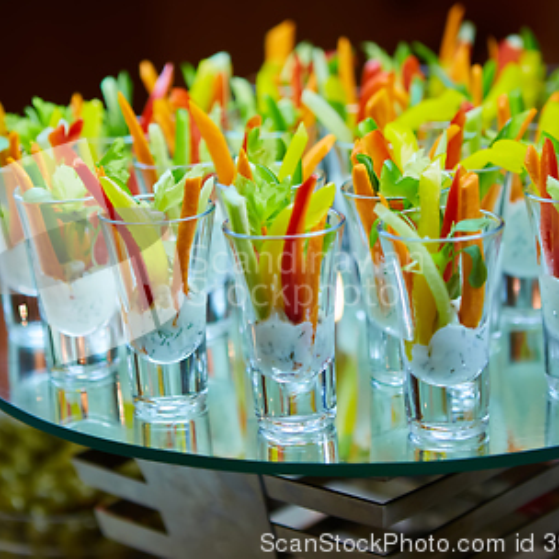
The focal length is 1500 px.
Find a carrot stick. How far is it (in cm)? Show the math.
Location: (467, 289)
Opposite edges: (469, 175), (471, 326)
Size in pixels = √((471 − 469)² + (326 − 175)²) = 151 px
Real size ≈ 6.1 cm
Depth = focal length × real size / size in pixels = 1500 × 6.1 / 151 = 60.6 cm
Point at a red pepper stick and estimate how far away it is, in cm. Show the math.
Location: (295, 254)
Opposite edges: (291, 322), (309, 177)
Size in pixels = √((309 − 291)² + (322 − 177)²) = 146 px
Real size ≈ 6.0 cm
Depth = focal length × real size / size in pixels = 1500 × 6.0 / 146 = 61.6 cm
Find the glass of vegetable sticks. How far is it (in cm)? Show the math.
Location: (445, 311)
Opposite edges: (449, 444), (453, 184)
Size in pixels = √((453 − 449)² + (444 − 184)²) = 260 px
Real size ≈ 10.5 cm
Depth = focal length × real size / size in pixels = 1500 × 10.5 / 260 = 60.6 cm
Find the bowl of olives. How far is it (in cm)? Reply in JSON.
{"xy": [15, 497], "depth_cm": 86.6}
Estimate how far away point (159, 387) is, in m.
0.655
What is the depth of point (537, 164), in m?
0.634
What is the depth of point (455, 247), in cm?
59.8
